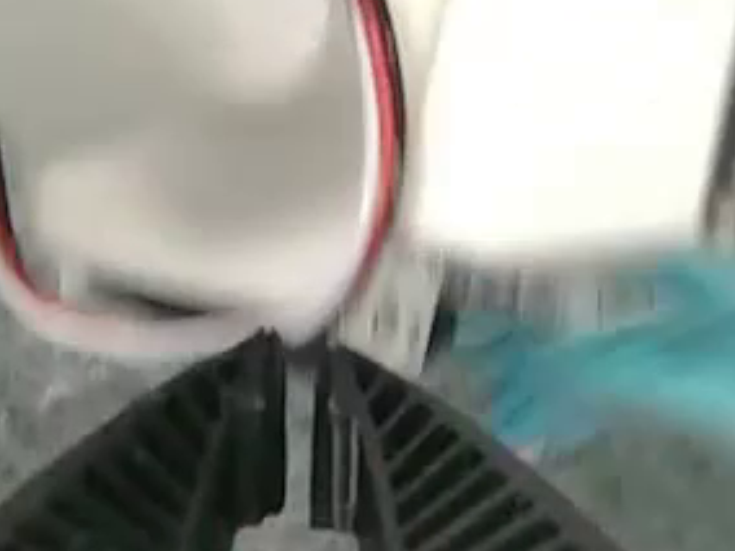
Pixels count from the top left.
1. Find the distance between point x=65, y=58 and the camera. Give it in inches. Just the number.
4.4
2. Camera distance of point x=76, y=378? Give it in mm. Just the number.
329
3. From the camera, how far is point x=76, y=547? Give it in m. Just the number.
0.098
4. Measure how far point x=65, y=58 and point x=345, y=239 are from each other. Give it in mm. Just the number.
41
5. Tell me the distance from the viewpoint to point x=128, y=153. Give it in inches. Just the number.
5.2
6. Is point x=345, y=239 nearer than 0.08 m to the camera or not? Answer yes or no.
No
